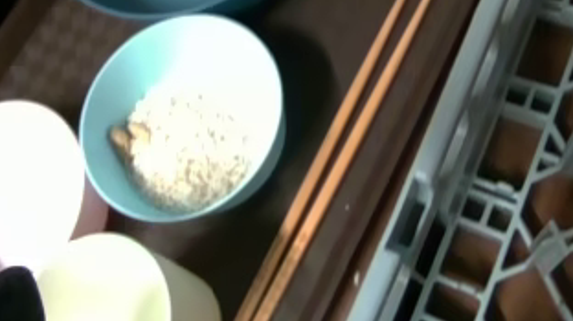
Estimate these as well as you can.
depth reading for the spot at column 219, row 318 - 33.6 centimetres
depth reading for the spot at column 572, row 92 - 30.6 centimetres
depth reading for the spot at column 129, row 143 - 36.1 centimetres
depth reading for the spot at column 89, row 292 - 28.1 centimetres
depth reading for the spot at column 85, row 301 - 28.0 centimetres
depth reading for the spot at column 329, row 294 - 32.2 centimetres
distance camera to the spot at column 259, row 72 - 33.6 centimetres
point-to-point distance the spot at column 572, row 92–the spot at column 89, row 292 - 25.9 centimetres
